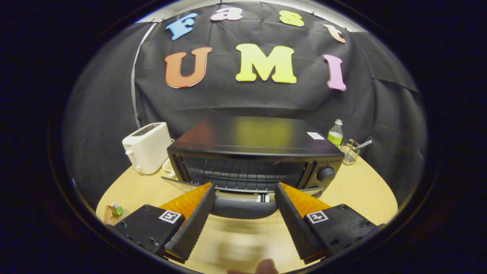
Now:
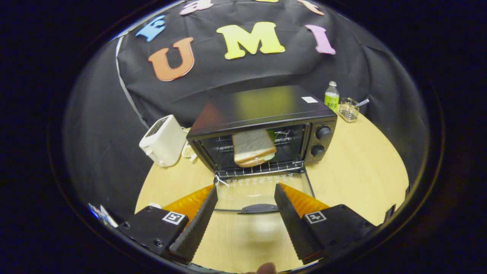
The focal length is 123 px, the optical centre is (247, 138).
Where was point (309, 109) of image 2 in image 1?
[313, 146]
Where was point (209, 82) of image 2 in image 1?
[213, 100]
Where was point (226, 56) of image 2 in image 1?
[237, 77]
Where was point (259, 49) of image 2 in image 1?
[271, 76]
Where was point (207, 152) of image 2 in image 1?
[187, 172]
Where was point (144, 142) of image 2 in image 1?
[128, 141]
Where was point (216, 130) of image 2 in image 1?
[203, 150]
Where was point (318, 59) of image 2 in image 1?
[327, 96]
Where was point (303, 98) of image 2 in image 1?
[309, 133]
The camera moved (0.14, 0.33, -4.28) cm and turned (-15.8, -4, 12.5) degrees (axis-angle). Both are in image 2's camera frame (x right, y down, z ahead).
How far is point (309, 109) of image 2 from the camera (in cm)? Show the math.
Match in image 1: (313, 146)
Lens distortion: too large to triangulate
Estimated depth ~ 23.5 cm
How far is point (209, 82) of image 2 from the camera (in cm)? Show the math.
Match in image 1: (213, 100)
Lens distortion: too large to triangulate
Estimated depth ~ 59.4 cm
